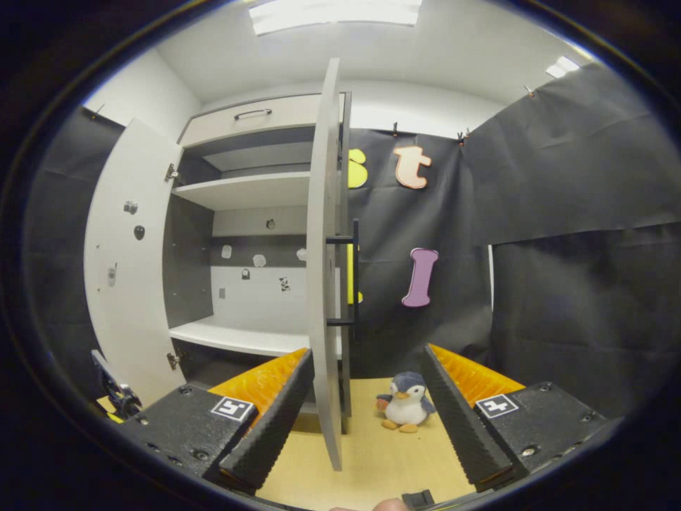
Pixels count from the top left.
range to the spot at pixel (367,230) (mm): 1050
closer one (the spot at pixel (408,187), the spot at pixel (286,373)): spot at pixel (286,373)
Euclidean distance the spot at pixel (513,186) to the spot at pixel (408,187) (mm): 513
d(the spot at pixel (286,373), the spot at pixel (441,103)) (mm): 1881
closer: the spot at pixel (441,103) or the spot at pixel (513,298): spot at pixel (513,298)
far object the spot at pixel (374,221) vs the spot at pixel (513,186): spot at pixel (374,221)
